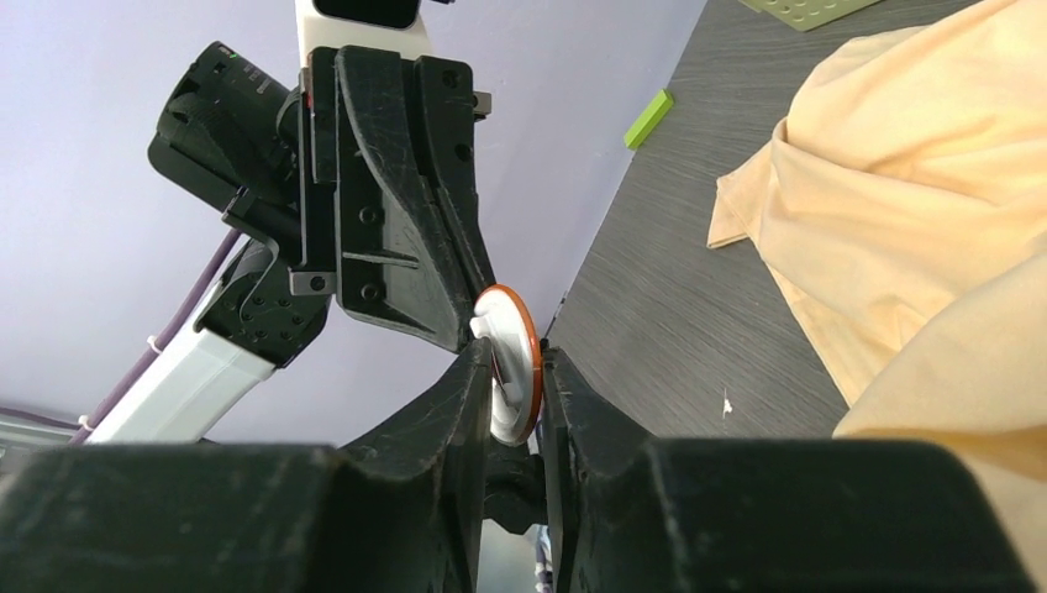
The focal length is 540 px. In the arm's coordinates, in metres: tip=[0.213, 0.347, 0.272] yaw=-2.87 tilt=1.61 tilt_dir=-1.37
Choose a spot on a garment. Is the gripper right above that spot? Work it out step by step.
Garment: at (884, 203)
Going straight down, the gripper lands at: (1009, 532)
Gap right in the image ≈ 0.053 m, ignoring height (the point only appears left of the landing spot because of the viewpoint)
Gap up in the image ≈ 0.152 m
Image right, in the arm's axes = (cos(yaw), sin(yaw)) = (cos(-2.87), sin(-2.87)) = (-0.963, -0.268)
Image up, in the arm's axes = (-sin(yaw), cos(yaw)) = (0.268, -0.963)
Move = gap right × image right + gap up × image up = 0.053 × (-0.963, -0.268) + 0.152 × (0.268, -0.963) = (-0.010, -0.161) m
Target = tip + move = (0.213, 0.347) + (-0.010, -0.161) = (0.203, 0.186) m
Distance to move = √((-0.010)² + (-0.161)²) = 0.161 m
Lined up (within 0.02 m)? 0.161 ≥ 0.02, so no
